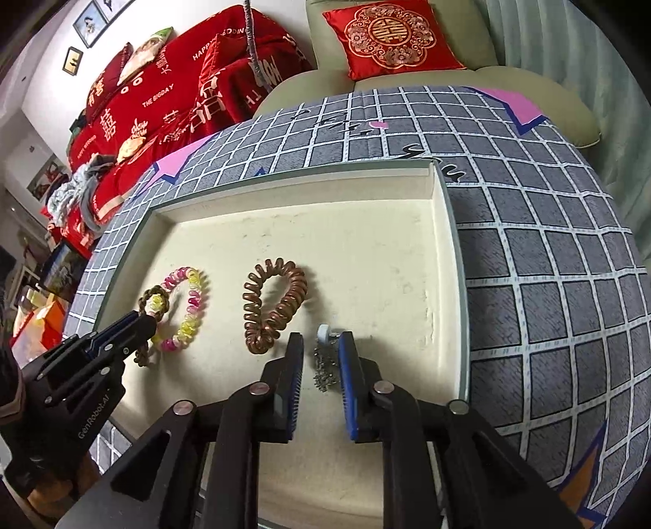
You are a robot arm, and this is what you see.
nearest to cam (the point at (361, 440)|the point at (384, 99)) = the point at (361, 440)
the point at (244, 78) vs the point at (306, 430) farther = the point at (244, 78)
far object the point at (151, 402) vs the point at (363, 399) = the point at (151, 402)
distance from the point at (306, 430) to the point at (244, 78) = 92.3 centimetres
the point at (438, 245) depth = 14.1 centimetres
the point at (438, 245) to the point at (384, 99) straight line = 25.7 centimetres
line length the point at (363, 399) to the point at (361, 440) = 1.4 centimetres
